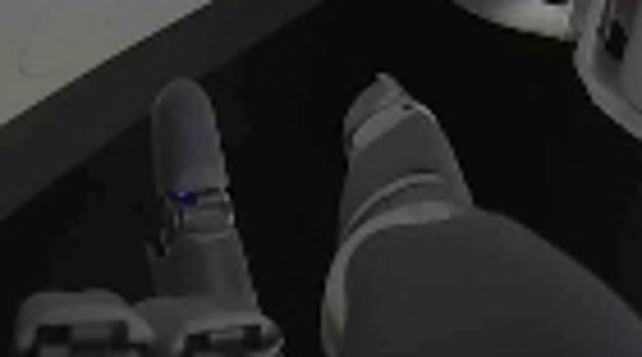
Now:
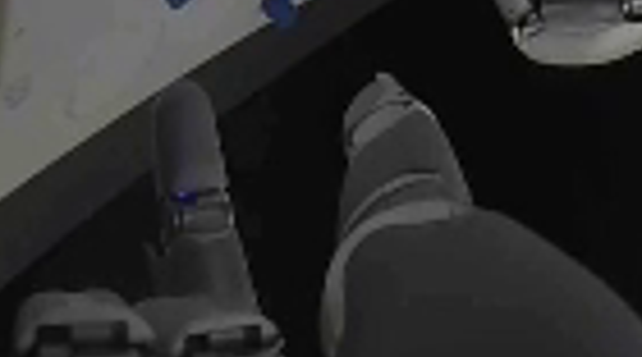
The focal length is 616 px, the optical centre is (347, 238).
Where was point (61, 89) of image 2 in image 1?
[13, 42]
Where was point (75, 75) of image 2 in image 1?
[28, 28]
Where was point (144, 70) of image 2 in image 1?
[102, 29]
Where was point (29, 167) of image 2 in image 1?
out of view
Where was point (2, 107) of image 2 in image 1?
out of view
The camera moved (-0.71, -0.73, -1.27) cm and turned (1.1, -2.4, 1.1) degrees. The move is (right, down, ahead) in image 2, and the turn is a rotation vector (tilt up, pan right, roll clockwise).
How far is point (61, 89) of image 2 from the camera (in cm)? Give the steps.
In image 1: (13, 42)
Lens distortion: too large to triangulate
Depth by eye: about 27.4 cm
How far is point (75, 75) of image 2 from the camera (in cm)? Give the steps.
In image 1: (28, 28)
Lens distortion: too large to triangulate
Depth by eye: about 27.6 cm
